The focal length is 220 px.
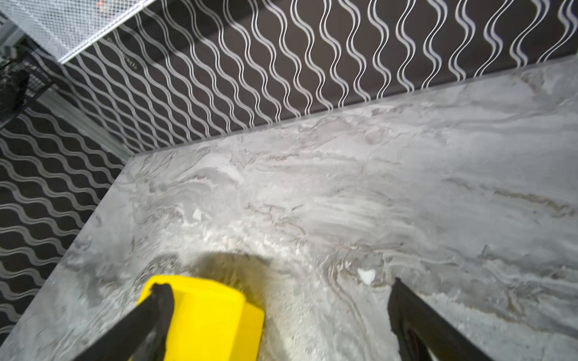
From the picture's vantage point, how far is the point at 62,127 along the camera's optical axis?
2.217 feet

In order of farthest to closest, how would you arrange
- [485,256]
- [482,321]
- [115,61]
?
1. [115,61]
2. [485,256]
3. [482,321]

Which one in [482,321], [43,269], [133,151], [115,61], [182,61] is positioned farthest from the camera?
[133,151]

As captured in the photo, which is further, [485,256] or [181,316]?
[181,316]

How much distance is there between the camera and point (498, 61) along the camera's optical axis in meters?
0.373

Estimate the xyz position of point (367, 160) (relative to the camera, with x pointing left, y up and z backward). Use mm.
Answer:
(-133, 33, -374)

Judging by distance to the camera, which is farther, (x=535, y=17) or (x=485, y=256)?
(x=535, y=17)

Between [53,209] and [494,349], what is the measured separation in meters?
1.008

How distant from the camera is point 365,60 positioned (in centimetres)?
41.3

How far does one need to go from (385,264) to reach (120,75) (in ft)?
2.420

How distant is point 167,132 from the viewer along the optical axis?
701 millimetres

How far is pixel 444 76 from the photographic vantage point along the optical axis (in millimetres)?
409

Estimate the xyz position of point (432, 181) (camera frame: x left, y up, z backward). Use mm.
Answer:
(-203, -1, -313)

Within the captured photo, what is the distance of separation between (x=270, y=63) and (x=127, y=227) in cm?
52.3

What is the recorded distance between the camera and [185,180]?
0.566 metres

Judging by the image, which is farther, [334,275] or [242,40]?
[242,40]

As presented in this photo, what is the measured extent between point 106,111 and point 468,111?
3.108ft

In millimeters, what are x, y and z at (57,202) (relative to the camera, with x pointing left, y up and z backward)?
(716, -64, -650)

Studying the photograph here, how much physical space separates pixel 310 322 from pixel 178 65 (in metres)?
0.564

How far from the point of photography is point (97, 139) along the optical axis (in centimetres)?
75.2

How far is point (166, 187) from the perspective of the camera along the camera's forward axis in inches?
22.97

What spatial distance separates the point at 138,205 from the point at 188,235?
251 mm

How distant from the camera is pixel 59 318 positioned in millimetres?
472
